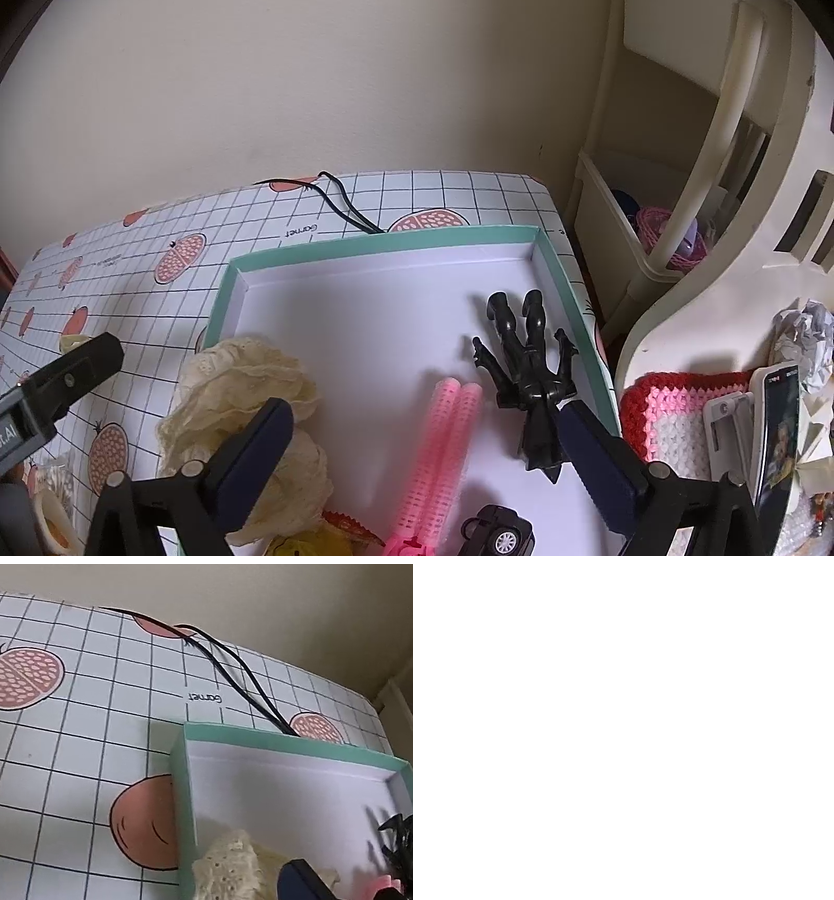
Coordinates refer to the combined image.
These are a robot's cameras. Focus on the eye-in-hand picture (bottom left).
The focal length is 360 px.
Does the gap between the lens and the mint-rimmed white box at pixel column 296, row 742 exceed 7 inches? Yes.
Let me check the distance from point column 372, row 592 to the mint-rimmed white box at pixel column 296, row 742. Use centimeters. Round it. 27 centimeters.
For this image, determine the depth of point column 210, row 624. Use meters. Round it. 0.42 meters.
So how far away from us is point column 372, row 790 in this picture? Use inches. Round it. 12 inches.
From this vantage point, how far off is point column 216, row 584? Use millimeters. 383 millimeters.
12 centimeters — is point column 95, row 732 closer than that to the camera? No.
